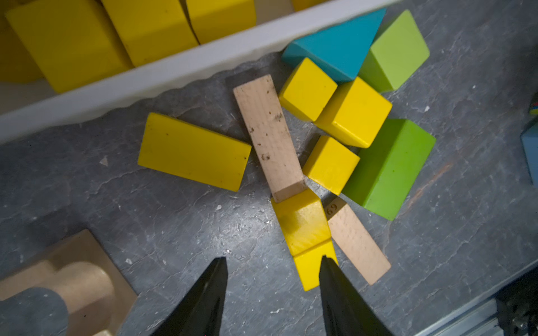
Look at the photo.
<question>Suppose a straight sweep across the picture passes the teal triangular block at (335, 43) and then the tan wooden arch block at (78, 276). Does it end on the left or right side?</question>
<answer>Left</answer>
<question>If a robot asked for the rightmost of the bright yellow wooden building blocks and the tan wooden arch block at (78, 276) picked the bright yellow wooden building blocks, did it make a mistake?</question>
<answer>No</answer>
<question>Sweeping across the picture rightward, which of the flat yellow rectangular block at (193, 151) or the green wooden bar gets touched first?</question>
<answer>The flat yellow rectangular block</answer>
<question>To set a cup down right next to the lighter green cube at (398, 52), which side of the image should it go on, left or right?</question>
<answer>Right</answer>
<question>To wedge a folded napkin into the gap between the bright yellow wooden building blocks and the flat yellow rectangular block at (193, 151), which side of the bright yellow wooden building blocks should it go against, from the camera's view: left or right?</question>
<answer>Left</answer>
